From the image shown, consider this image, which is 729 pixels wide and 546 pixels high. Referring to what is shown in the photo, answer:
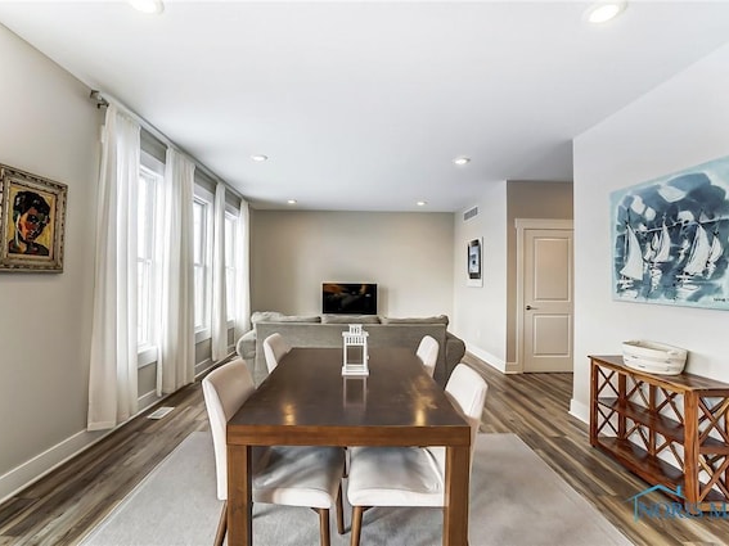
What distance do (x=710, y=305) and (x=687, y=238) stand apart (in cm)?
43

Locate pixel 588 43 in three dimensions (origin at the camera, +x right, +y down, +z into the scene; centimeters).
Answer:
(125, -129, 209)

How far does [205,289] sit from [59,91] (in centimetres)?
297

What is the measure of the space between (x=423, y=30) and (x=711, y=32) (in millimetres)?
1570

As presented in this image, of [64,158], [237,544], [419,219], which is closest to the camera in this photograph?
[237,544]

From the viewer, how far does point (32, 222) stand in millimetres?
2160

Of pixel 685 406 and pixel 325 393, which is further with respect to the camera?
pixel 685 406

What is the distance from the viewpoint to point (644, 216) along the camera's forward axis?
8.73 feet

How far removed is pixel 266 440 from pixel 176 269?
9.95 ft

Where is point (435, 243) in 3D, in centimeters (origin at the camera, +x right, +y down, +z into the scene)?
(145, -61, 764)

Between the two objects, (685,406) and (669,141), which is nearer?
(685,406)

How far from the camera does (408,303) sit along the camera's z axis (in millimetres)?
7638

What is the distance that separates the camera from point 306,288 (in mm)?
7496

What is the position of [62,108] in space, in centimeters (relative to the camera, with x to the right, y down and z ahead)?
(-201, -109, 241)

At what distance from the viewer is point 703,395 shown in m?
2.02

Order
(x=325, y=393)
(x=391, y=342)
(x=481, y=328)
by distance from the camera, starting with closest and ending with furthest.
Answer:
(x=325, y=393), (x=391, y=342), (x=481, y=328)

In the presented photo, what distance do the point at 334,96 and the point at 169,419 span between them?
3052 mm

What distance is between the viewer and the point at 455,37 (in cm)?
204

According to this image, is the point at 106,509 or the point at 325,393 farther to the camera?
the point at 106,509

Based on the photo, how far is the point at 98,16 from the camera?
6.18ft

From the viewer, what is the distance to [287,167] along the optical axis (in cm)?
454

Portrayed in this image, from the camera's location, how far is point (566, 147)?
12.3ft

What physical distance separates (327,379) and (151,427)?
2.12 meters
